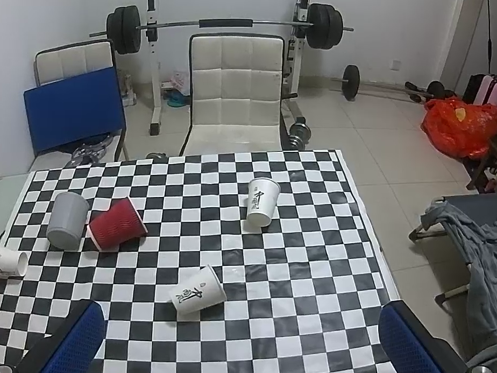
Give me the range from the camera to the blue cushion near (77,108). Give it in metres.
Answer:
1.354
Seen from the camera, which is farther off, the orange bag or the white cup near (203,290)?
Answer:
orange bag
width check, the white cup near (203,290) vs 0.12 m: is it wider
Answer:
No
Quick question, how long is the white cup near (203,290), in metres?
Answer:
0.091
